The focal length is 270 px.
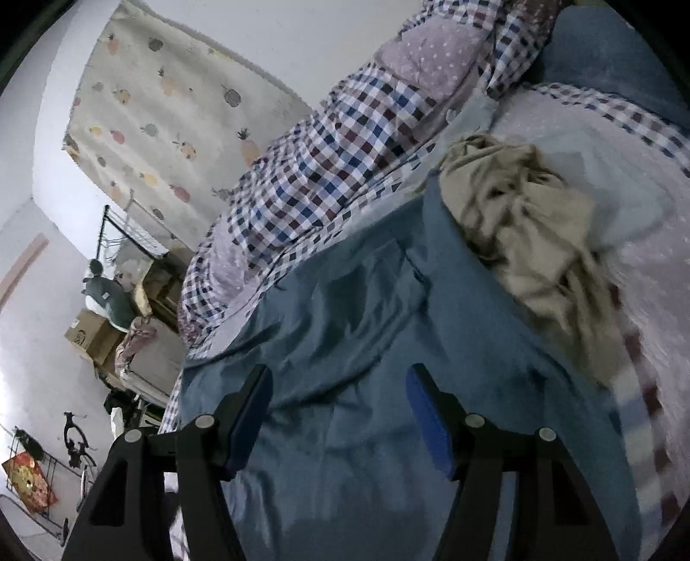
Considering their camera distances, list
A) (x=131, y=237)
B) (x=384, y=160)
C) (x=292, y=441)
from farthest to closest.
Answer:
(x=131, y=237), (x=384, y=160), (x=292, y=441)

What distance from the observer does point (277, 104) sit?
33.05 inches

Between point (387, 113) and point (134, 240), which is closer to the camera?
point (387, 113)

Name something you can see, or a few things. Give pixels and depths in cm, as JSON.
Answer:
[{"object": "checked quilt", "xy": [328, 173], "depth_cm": 58.8}, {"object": "fruit-print curtain", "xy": [173, 121], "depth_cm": 85.4}, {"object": "crumpled beige garment", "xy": [526, 225], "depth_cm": 17.6}]

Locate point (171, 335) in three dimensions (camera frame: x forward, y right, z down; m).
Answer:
(1.292, -0.973, 0.211)

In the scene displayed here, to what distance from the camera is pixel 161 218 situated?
1.25 metres

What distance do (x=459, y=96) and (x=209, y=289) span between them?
95.4cm

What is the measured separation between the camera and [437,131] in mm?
475

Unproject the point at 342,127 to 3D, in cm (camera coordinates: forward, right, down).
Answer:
(52.2, 0.5, -39.6)

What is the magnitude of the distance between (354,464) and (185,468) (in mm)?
201

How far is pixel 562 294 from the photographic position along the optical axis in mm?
144

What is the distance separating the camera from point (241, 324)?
0.69 metres

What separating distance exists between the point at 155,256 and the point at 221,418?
172.3cm

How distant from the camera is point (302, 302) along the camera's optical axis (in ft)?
1.12

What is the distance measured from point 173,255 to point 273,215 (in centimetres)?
116.2

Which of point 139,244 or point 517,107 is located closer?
point 517,107

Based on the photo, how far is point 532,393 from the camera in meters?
0.13

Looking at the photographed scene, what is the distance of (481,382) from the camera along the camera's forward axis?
15.6 centimetres
